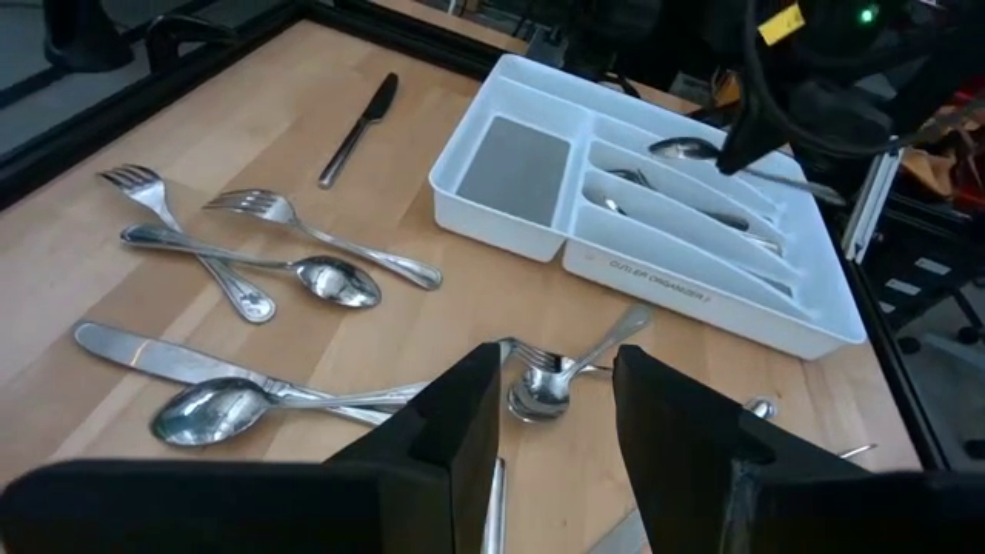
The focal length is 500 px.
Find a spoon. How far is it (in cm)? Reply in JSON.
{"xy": [336, 282], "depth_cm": 35.9}
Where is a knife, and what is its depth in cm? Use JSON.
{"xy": [374, 113], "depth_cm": 51.9}
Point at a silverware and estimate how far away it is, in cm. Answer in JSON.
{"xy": [539, 397], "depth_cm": 32.4}
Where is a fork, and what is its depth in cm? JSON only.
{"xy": [139, 182], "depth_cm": 36.4}
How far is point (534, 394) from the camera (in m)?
0.32
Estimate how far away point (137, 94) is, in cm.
43.2
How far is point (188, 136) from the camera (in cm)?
43.2
